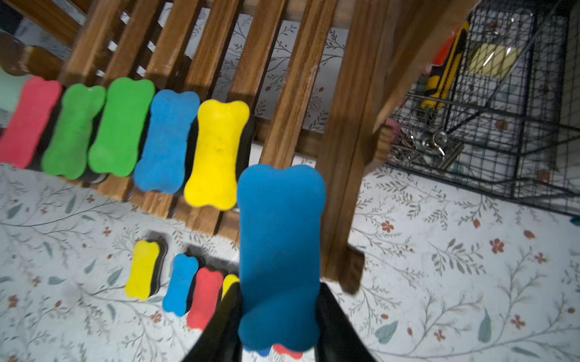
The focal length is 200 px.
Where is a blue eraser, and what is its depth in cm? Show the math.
Location: (160, 169)
Edge pixels: (156, 190), (176, 92)
Apparent size = √((176 - 156)² + (190 - 92)²) = 100 px
True size ≈ 6.8 cm
Distance from the camera = focal length × true size / apparent size = 200 × 6.8 / 100 = 13.6 cm
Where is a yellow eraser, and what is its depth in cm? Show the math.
Location: (146, 254)
Edge pixels: (131, 267), (153, 272)
Apparent size = √((153 - 131)² + (272 - 267)²) = 23 px
True size ≈ 3.3 cm
Distance from the camera = focal length × true size / apparent size = 200 × 3.3 / 23 = 28.7 cm
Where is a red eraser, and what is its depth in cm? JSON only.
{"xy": [208, 279], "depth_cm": 27.1}
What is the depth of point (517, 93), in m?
0.284
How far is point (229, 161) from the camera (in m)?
0.136
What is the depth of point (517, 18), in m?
0.298
